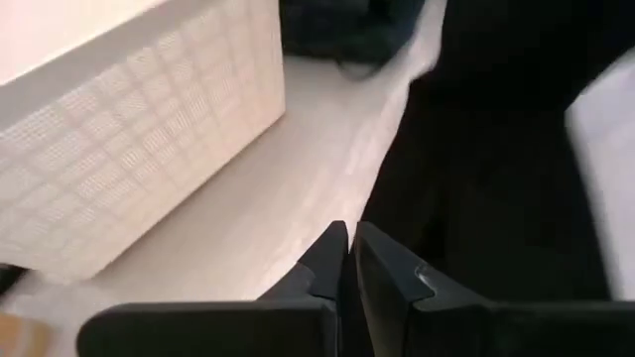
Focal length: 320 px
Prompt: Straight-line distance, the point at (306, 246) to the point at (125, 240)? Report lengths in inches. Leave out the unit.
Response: 7.5

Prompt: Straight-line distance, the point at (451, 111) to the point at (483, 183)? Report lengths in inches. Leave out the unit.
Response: 4.6

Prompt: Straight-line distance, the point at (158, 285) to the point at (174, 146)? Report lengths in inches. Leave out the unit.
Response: 5.6

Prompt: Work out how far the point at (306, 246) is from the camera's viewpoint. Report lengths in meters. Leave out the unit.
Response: 0.333

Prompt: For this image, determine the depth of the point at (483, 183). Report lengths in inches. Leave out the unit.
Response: 13.5

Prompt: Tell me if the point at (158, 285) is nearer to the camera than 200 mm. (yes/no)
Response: No

